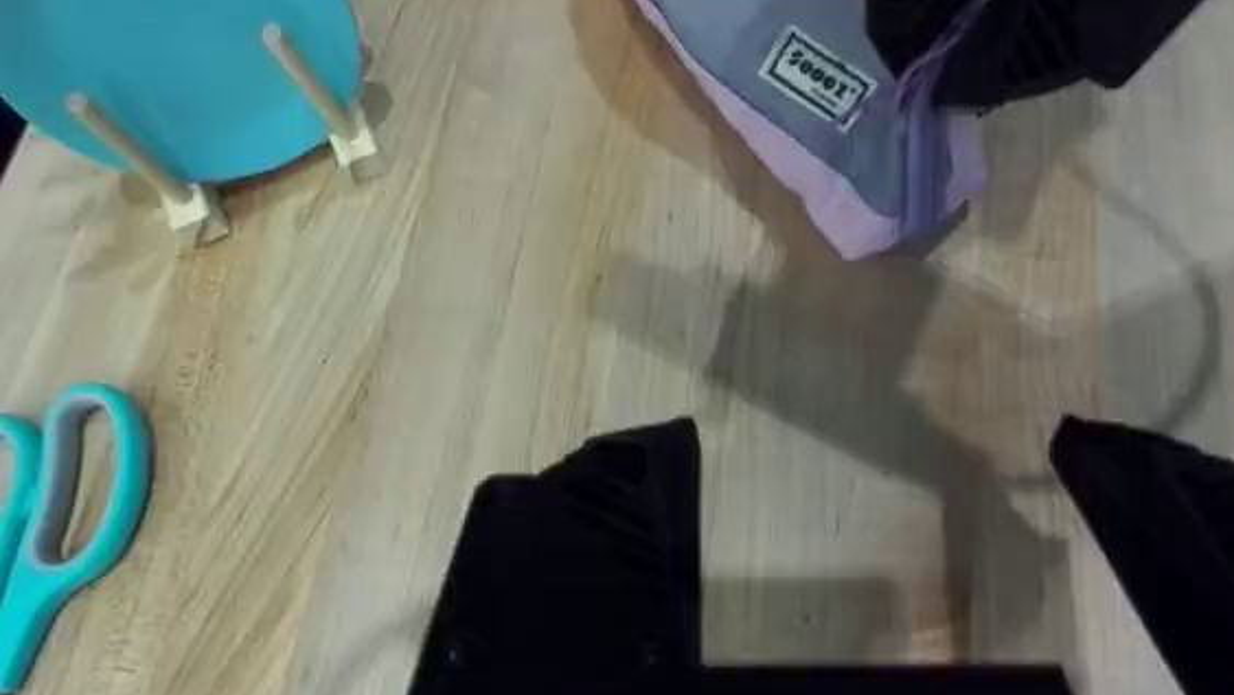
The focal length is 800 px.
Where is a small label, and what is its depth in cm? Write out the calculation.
Pixel: (805, 71)
Edge pixels: (772, 48), (861, 109)
Size in the image = √((861 - 772)² + (109 - 48)²) = 108 px
Actual size ≈ 3.9 cm
Distance = focal length × actual size / size in the image = 800 × 3.9 / 108 = 28.9 cm
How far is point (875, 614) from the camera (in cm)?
27.5
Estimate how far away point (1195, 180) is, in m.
0.327
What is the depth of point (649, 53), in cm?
35.1
